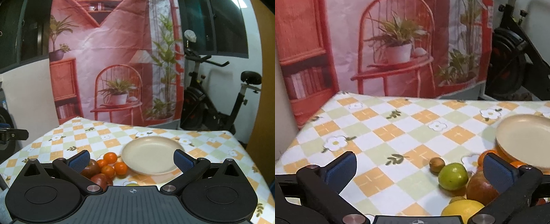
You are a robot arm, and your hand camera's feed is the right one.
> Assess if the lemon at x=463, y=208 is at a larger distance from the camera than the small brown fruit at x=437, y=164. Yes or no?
no
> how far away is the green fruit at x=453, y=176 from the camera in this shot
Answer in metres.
0.333 metres or so.
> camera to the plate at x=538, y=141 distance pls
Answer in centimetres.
It's roughly 44.0 centimetres from the lens.
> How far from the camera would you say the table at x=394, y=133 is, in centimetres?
I'd estimate 50.4 centimetres.
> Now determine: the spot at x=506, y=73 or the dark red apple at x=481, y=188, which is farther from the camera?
The spot at x=506, y=73 is the farther one.
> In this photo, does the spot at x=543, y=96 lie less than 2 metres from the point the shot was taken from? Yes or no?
yes
